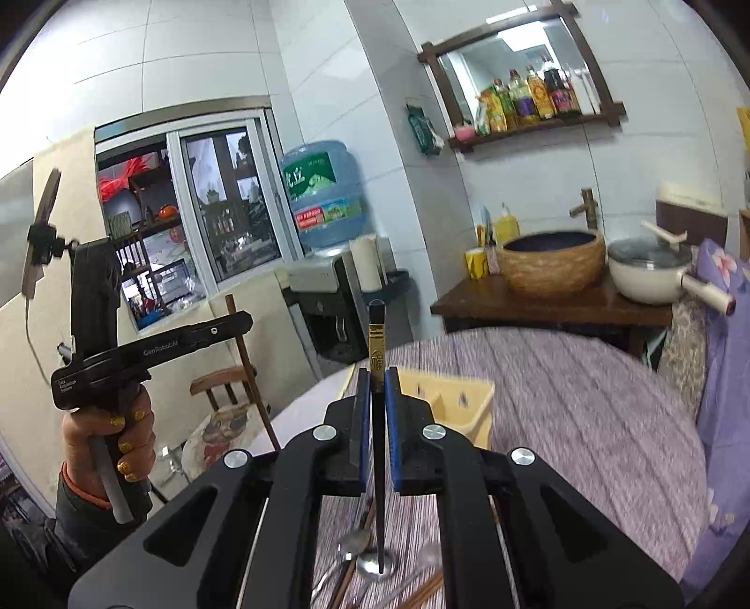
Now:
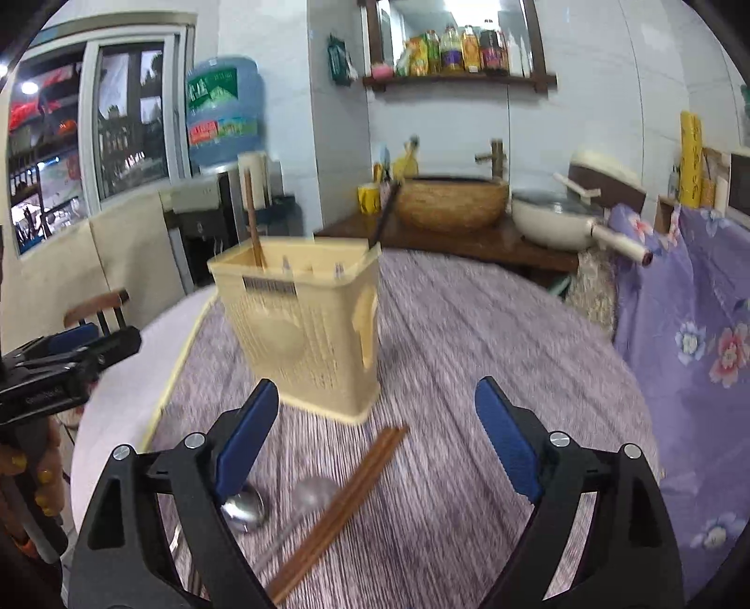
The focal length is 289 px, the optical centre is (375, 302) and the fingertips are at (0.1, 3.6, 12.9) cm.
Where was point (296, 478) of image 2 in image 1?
[421, 543]
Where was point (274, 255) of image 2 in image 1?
[409, 382]
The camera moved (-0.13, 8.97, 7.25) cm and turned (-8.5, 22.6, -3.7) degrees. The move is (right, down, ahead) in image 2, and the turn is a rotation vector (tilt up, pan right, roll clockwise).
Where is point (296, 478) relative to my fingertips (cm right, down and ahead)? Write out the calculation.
Match in image 1: (421, 543)
Lens distortion: too large to triangulate
Depth by eye ~ 20.4 cm
Right of the camera ~ -6.7 cm
Down from the camera ~ 14.8 cm
From the fingertips = (right, down, depth) - fingertips = (-6.7, 14.8, 20.4) - (0.1, 3.6, 12.9) = (-6.8, 11.2, 7.5) cm
If I closed now, would that point be between the fingertips? no
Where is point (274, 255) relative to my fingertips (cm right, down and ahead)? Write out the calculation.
Match in image 1: (409, 382)
Lens distortion: too large to triangulate
Depth by eye ~ 27.2 cm
Right of the camera ~ -10.1 cm
Down from the camera ~ -4.7 cm
From the fingertips = (right, down, depth) - fingertips = (-10.1, -4.7, 27.2) - (0.1, 3.6, 12.9) = (-10.2, -8.3, 14.3) cm
If I closed now, would that point be between the fingertips? no
